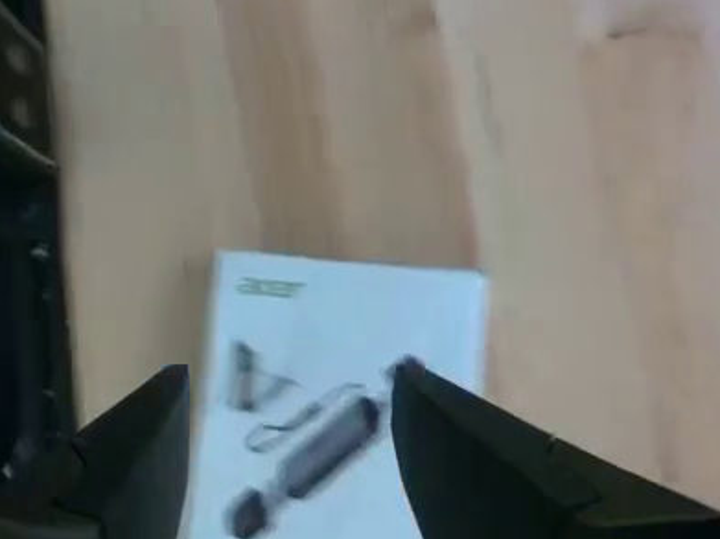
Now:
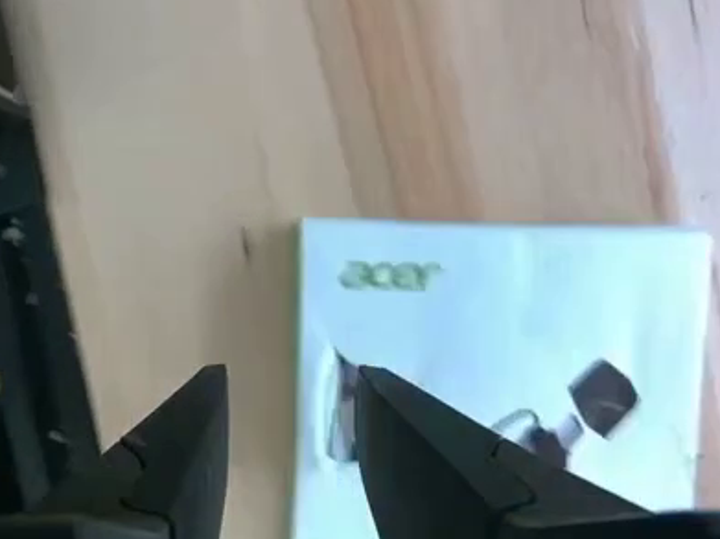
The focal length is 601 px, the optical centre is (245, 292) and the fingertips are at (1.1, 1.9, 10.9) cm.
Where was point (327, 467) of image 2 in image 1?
[220, 411]
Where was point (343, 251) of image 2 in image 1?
[244, 268]
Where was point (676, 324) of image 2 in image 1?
[459, 335]
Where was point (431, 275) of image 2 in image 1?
[298, 289]
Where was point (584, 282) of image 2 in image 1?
[400, 302]
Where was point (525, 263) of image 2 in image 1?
[364, 288]
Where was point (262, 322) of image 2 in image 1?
[189, 315]
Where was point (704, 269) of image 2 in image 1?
[478, 300]
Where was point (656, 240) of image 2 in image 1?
[448, 278]
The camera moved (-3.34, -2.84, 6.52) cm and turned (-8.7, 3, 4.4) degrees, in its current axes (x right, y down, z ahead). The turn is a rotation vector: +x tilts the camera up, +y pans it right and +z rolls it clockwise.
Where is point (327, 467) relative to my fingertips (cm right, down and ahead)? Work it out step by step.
In image 1: (220, 411)
Lens distortion: small
With the camera's turn undone = (220, 411) rotated by (8.7, -3, -4.4) degrees = (195, 321)
Shift in y = 321 - 467 = -146 px
Pixels from centre = 321 - 292 = 29 px
Depth = (focal length × move down - pixels from centre × move ahead) / shift = (601 × (-2.84) - 29 × 6.52) / (-146) = (-1706.84 - 189.08) / (-146) = -1895.92 / (-146) = 13.0 cm
Right of the camera = (x - centre x) × depth / focal length = (327 - 245) × 13.0 / 601 = 1.8 cm
Down from the camera = (y - centre y) × depth / focal length = (467 - 292) × 13.0 / 601 = 3.8 cm
Offset = (right, down, depth) - fingertips = (1.8, 3.8, 13.0) - (1.1, 1.9, 10.9) = (0.7, 1.9, 2.1) cm
Between the fingers? no
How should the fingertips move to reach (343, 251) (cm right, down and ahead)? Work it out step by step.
In image 1: (244, 268)
Lens distortion: small
With the camera's turn undone = (244, 268) rotated by (8.7, -3, -4.4) degrees = (207, 177)
Shift in x = 207 - 343 = -136 px
Pixels from centre = 207 - 245 = -38 px
Depth = (focal length × move right - pixels from centre × move ahead) / shift = (601 × (-3.34) - (-38) × 6.52) / (-136) = (-2007.34 - (-247.76)) / (-136) = -1759.58 / (-136) = 12.9 cm
Right of the camera = (x - centre x) × depth / focal length = (343 - 245) × 12.9 / 601 = 2.1 cm
Down from the camera = (y - centre y) × depth / focal length = (251 - 292) × 12.9 / 601 = -0.9 cm
Offset = (right, down, depth) - fingertips = (2.1, -0.9, 12.9) - (1.1, 1.9, 10.9) = (1.0, -2.8, 2.0) cm
Between the fingers? no
